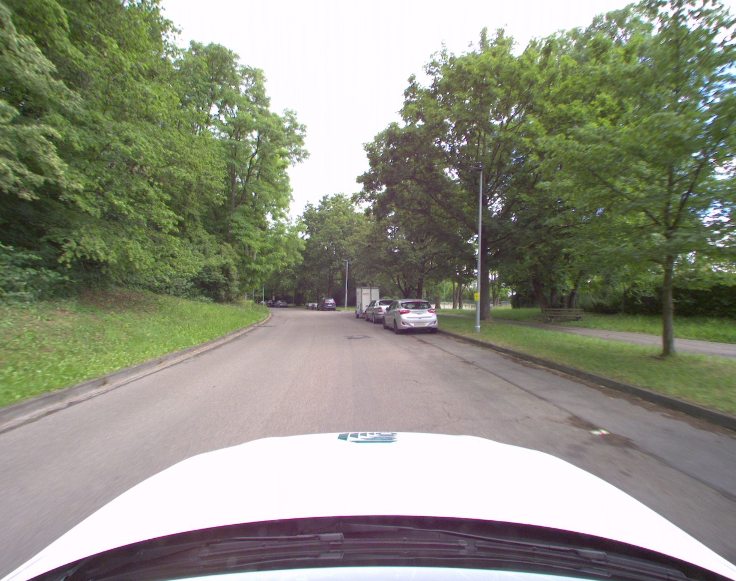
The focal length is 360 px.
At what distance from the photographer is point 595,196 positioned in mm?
8740

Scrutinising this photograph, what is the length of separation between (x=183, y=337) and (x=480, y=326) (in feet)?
36.0

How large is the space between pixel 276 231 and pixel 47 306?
62.3 ft

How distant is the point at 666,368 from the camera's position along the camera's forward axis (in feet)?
20.9

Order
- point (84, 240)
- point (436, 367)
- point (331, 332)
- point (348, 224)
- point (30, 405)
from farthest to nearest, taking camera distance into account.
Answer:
point (348, 224), point (331, 332), point (84, 240), point (436, 367), point (30, 405)

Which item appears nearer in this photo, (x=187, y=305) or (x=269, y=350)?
(x=269, y=350)

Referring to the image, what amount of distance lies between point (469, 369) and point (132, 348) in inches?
315

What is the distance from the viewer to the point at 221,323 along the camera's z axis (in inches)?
613

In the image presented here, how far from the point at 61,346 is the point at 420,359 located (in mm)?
7730

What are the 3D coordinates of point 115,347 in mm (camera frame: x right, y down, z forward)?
(-5388, 1200, 7645)

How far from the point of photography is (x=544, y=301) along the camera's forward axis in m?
25.9

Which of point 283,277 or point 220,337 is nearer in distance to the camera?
point 220,337

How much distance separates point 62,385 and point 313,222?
1836 inches

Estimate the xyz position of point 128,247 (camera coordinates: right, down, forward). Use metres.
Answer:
(-6.67, -1.18, 10.00)

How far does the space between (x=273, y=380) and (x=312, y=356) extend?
2740 mm

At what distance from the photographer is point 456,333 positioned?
45.1 feet

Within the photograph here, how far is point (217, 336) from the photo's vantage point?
12.9m

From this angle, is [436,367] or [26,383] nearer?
[26,383]

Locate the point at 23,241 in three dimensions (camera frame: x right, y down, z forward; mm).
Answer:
(-10597, -1475, 11013)

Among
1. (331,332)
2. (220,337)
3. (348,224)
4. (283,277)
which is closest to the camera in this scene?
(220,337)

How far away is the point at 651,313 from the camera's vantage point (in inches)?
798

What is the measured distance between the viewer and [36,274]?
8888 millimetres

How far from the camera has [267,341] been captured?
12.9 metres
